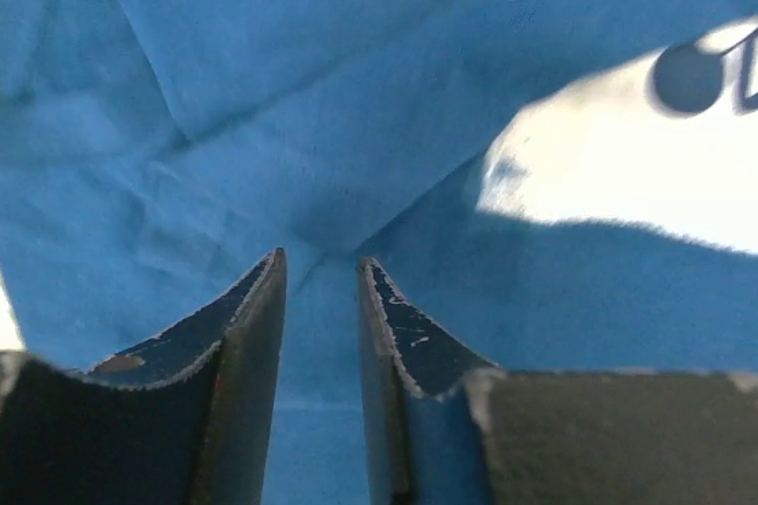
<question>From the fingertips, how far forward (along the gripper axis) is the blue t-shirt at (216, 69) (millimeters)? Number only.</question>
<answer>63</answer>
<question>Which way should I jog the tool to line it up with the blue t-shirt, left or right?</question>
<answer>left</answer>
